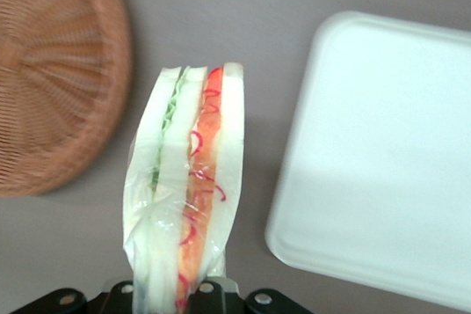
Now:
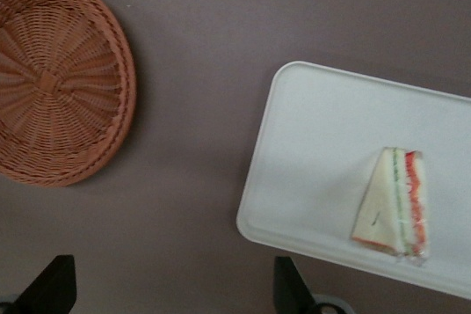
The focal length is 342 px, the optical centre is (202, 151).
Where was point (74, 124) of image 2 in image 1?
[45, 111]
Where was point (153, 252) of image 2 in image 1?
hidden
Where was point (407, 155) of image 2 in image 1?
out of view
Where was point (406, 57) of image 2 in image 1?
out of view
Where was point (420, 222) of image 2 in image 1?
out of view
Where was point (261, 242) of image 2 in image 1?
[300, 264]
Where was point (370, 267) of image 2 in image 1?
[449, 296]
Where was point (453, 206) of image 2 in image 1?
out of view
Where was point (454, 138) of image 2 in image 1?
out of view
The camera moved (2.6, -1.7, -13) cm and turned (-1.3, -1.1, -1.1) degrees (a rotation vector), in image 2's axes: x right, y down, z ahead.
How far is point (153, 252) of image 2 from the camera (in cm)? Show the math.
In image 1: hidden, so can't triangulate
Estimated depth ≈ 54.5 cm
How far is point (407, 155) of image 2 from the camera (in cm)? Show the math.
In image 1: out of view, so can't triangulate
Estimated depth ≈ 45.4 cm
